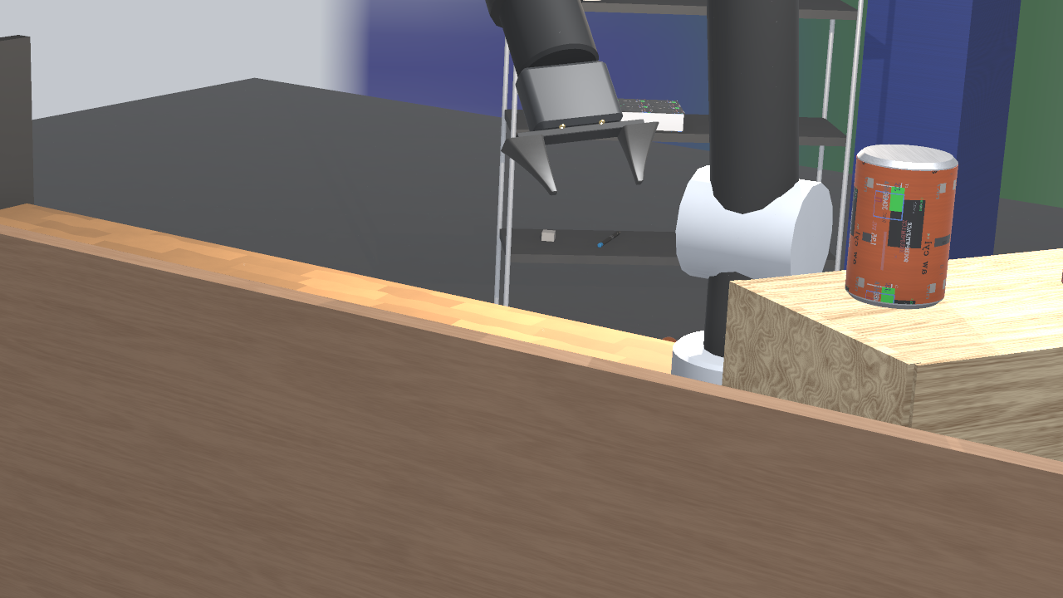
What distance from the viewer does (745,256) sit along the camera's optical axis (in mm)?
1893

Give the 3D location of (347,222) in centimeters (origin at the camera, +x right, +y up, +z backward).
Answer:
(-50.9, 21.2, -566.8)

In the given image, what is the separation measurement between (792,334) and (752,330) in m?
0.052

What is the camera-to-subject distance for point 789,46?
5.998 ft

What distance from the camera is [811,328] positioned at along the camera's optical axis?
1472 millimetres

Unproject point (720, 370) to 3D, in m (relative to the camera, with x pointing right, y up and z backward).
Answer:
(0.176, -0.066, -1.911)

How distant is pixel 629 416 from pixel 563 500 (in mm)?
78

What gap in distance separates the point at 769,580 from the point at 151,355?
48.2 centimetres

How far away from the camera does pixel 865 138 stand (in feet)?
13.785

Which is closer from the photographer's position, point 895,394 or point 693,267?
point 895,394

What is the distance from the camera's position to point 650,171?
6.490 metres

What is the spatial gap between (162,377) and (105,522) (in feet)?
0.442

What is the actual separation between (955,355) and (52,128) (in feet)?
18.582

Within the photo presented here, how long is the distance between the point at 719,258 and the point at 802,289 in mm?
360

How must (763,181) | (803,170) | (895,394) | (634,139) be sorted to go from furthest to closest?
(803,170)
(763,181)
(634,139)
(895,394)

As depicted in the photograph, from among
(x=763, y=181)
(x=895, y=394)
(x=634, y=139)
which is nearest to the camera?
(x=895, y=394)

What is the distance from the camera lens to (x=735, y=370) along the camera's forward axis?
1566 mm

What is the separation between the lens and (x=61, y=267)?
146.5 cm

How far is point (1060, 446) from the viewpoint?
4.785ft

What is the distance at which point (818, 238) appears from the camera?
1.927m

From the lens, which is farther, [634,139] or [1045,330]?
[634,139]

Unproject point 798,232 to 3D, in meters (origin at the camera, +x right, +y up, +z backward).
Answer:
(0.244, 0.061, -1.876)

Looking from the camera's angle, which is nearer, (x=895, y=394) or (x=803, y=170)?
(x=895, y=394)
